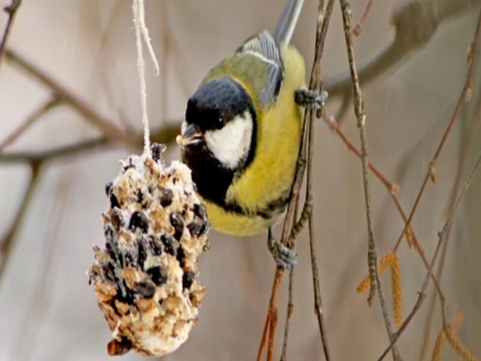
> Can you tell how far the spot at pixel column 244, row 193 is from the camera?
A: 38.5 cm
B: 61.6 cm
B
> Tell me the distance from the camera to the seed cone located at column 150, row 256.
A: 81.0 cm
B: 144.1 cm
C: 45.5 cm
C
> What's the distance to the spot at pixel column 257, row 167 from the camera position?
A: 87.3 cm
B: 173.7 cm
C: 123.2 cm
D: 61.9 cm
D
